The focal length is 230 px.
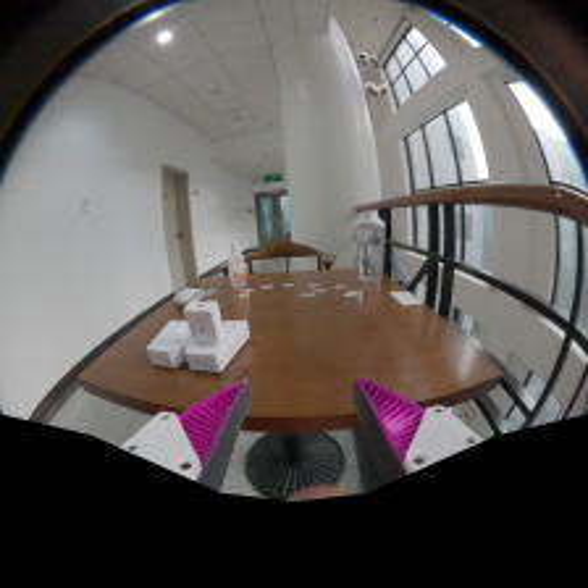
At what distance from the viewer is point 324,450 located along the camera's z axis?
758 mm

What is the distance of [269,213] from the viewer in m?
6.951

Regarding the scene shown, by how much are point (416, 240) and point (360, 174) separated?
4.618m

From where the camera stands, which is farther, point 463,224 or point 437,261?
point 463,224

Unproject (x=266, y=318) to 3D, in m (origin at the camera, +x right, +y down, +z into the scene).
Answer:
(-0.058, 0.053, 0.471)

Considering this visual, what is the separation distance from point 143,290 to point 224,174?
414.2 centimetres

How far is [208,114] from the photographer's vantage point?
290.4cm

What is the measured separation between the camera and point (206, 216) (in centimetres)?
429.4

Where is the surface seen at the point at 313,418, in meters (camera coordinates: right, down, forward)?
(0.020, 0.129, 0.212)

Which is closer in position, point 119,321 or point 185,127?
point 119,321

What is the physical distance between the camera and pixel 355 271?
800 mm

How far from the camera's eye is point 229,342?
1.045ft

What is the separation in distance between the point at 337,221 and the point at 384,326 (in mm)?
1379

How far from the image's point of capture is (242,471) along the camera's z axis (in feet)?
2.412

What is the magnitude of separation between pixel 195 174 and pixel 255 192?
10.758 ft

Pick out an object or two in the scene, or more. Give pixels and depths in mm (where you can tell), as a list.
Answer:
- dark railing [513, 206]
- door [177, 224]: 3468 mm
- long brown wooden table [311, 355]: 330 mm

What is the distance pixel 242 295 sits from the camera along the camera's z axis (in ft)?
2.077

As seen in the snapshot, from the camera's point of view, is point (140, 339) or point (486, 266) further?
point (486, 266)
